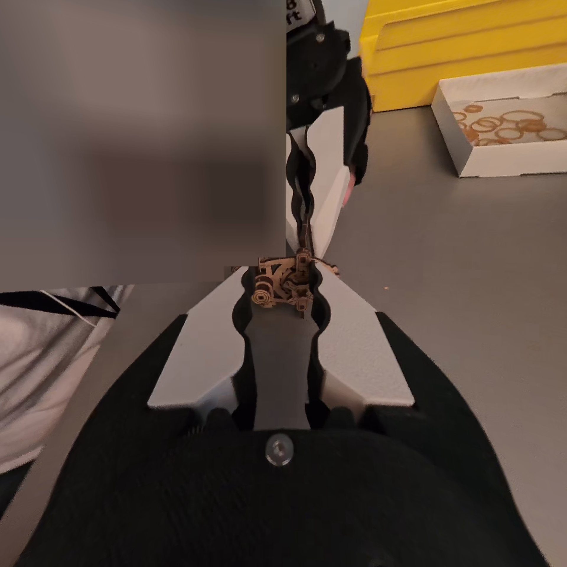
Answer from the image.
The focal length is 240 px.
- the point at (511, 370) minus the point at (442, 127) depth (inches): -6
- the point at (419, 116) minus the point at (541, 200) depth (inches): 5
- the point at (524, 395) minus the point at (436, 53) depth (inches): -7
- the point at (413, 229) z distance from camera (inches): 9
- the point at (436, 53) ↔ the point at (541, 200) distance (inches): 10
